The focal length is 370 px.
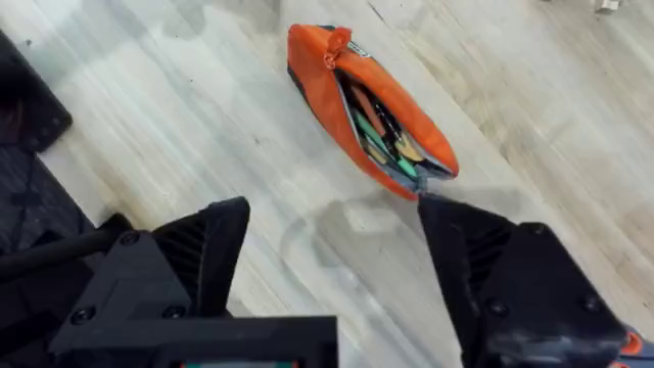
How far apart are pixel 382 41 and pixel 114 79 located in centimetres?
34.3

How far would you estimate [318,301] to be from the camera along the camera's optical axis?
0.463m

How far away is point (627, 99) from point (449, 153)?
0.767ft

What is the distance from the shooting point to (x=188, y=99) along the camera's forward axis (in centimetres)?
47.1

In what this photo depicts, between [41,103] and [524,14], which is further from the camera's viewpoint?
[41,103]

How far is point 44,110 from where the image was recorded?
478 mm

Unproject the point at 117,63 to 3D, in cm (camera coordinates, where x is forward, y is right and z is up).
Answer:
(47.9, -27.6, 14.8)

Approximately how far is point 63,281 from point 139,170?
134.9cm

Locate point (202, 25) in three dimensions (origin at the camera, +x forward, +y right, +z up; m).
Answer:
(0.466, -0.161, 0.192)

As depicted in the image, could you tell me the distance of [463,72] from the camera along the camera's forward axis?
436mm

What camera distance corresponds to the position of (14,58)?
483mm

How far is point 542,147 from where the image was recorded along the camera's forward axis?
42.9 centimetres

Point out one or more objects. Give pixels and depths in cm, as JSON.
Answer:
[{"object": "unzipped bag", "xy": [364, 107], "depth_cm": 40.4}]

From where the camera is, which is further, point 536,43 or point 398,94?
point 536,43

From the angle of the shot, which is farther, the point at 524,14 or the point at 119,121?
the point at 119,121

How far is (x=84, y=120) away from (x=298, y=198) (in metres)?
0.301

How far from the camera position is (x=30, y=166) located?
148.7 centimetres

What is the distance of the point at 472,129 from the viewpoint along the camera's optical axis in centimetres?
43.7
